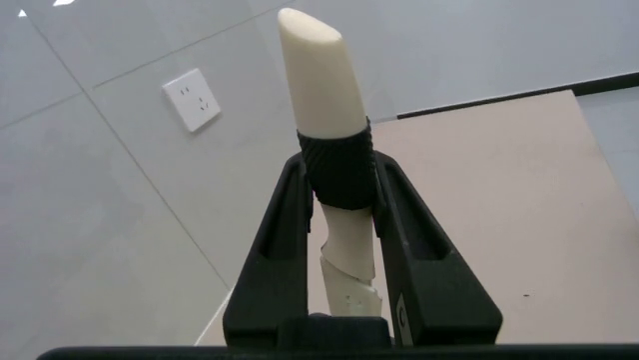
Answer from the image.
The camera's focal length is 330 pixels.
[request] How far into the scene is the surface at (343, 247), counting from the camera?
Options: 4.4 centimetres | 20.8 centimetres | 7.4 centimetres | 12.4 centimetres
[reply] 12.4 centimetres
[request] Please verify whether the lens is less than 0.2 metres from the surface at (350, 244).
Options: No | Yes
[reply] Yes
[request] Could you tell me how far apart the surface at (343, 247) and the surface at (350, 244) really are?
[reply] 0.3 centimetres
